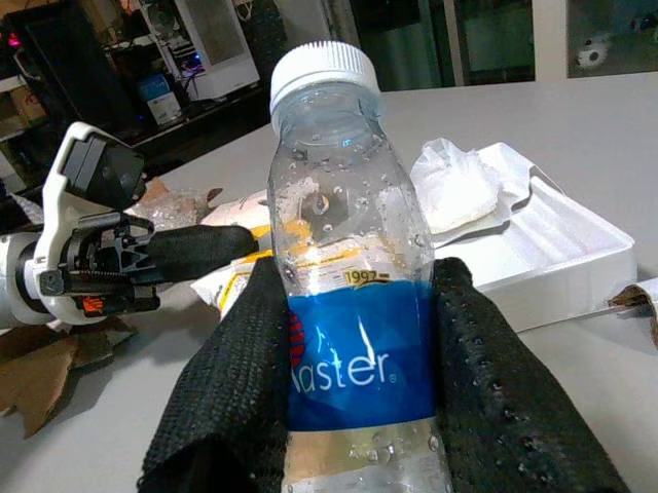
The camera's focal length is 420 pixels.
Input: Depth check: is pixel (618,311) in front of pixel (145,289) from the camera's point of view? Return a boolean.
Output: true
Input: Would you say pixel (84,207) is behind pixel (564,430), depth-wise, from the camera's view? Return a boolean.
Output: true
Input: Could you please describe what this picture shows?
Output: A clear plastic bottle with a white cap and a blue label is held between black gripper fingers above a light-coloured table scattered with packaging, with part of a robotic device on the left.
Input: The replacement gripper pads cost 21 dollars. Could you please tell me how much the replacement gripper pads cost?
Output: The replacement gripper pads cost 21 dollars.
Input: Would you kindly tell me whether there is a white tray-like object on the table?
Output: Yes, there is.
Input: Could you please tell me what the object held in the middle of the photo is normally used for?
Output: It is normally used for holding drinks such as water.
Input: Let me know the depth of the plastic bottle @ (351,298). [centimeters] Just the number.
Output: 7.4
